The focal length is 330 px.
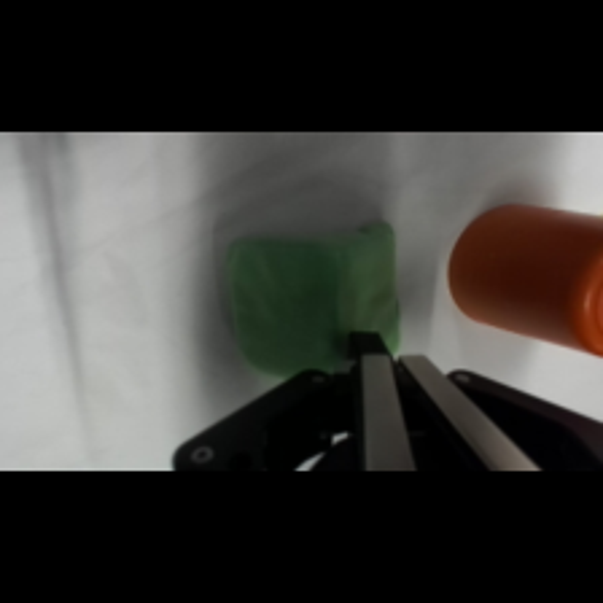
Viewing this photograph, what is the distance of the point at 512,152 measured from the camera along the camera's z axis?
7.76 inches

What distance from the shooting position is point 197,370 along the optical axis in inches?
8.11

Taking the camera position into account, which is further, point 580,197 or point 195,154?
point 580,197

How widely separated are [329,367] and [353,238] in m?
0.07

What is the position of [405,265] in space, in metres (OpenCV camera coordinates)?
(0.065, -0.026, 0.206)

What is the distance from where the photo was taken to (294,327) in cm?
16.6

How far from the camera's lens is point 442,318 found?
0.715ft

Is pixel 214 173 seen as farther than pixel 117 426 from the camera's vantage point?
No

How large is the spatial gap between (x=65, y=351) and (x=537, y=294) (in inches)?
10.10

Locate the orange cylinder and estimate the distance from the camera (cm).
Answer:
(528, 281), 15.7 cm

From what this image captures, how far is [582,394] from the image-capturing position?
0.804 ft

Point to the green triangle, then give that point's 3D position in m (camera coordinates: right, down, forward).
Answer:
(313, 302), at (0.005, -0.001, 0.159)

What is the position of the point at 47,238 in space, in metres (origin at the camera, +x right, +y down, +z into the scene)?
(-0.140, -0.037, 0.179)

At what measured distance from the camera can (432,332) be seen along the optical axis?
0.720 ft

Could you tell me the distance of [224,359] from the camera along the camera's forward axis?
207 mm

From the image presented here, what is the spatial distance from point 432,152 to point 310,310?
0.400 ft

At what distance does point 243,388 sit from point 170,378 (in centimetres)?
4.6

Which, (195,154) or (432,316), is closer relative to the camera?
(195,154)

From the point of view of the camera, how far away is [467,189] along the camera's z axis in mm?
200
